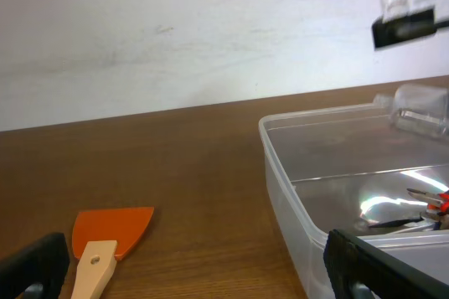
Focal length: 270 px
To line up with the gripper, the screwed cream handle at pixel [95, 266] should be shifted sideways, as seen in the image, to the right.
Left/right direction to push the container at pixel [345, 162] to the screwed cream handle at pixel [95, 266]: left.
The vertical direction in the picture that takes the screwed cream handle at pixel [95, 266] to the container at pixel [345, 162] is up.
